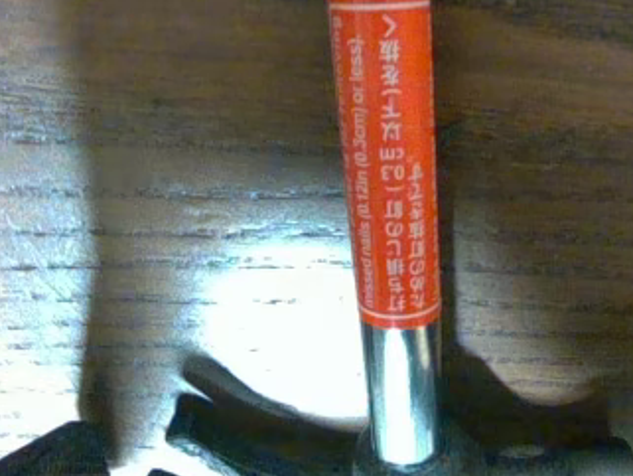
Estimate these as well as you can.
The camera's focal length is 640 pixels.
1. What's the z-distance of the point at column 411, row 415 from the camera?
roughly 3.1 inches
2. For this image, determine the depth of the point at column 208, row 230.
roughly 3.3 inches
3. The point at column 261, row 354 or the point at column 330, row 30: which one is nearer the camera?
the point at column 330, row 30
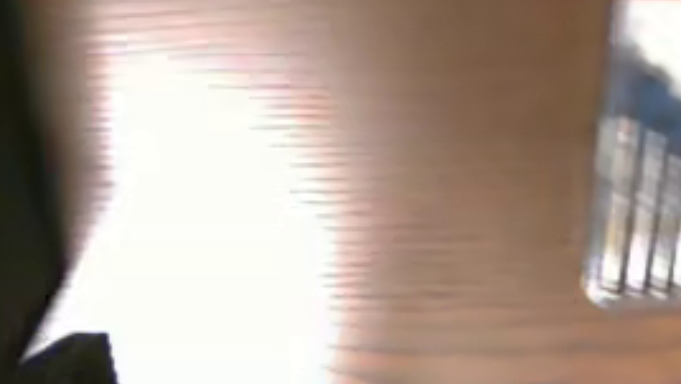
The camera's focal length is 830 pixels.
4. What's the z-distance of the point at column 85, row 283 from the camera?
roughly 13.1 inches
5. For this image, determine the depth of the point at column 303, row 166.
roughly 12.1 inches
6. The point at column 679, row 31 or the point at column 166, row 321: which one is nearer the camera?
the point at column 679, row 31
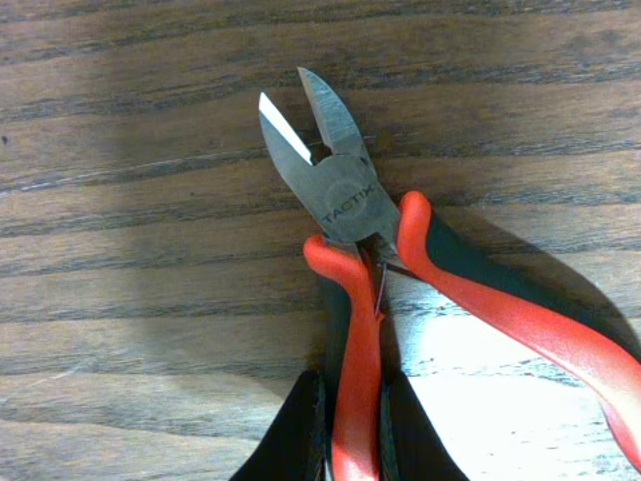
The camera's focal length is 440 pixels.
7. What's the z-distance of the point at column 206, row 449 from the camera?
roughly 4.2 inches
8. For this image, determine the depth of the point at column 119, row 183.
roughly 3.4 inches
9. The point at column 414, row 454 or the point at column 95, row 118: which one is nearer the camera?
the point at column 414, row 454
